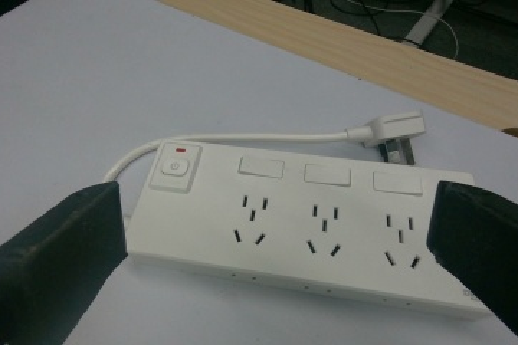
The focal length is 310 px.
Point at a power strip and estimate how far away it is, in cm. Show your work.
Pixel: (298, 222)
Edges: (305, 291), (326, 157)
Size in the image = sqrt((326 - 305)^2 + (291 - 157)^2) = 136 px
Real size: about 8.7 cm
Depth = focal length * real size / size in the image = 310 * 8.7 / 136 = 19.8 cm
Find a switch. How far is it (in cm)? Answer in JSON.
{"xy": [325, 176], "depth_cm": 20.5}
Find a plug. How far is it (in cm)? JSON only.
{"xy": [389, 131], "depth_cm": 21.2}
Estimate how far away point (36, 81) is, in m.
0.31
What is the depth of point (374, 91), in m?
0.28
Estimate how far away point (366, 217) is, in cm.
18.9
